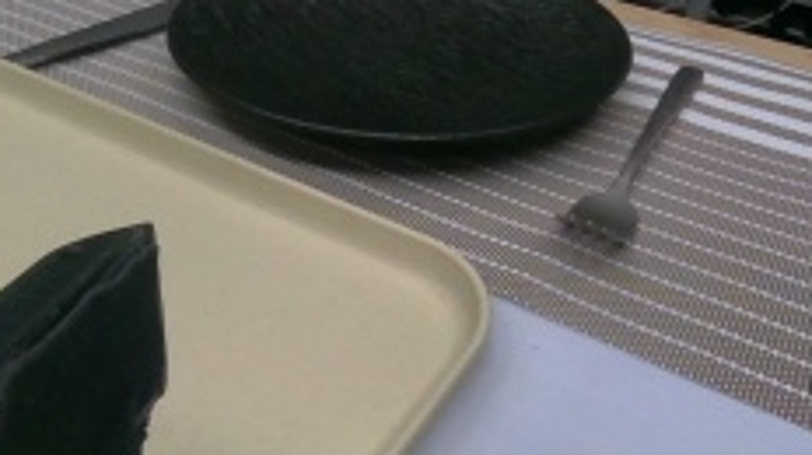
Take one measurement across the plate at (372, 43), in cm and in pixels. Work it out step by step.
Actual size ≈ 20.1 cm
Edge pixels: (169, 45), (628, 45)
Apparent size = 628 − 169 = 459 px
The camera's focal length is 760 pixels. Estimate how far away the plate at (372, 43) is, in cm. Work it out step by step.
Depth = focal length × actual size ÷ apparent size = 760 × 20.1 ÷ 459 = 33.3 cm
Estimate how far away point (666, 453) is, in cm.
19.5
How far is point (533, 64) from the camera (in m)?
0.348
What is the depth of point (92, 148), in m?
0.288
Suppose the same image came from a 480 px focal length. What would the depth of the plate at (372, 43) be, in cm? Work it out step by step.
Depth = focal length × actual size ÷ apparent size = 480 × 20.1 ÷ 459 = 21.0 cm
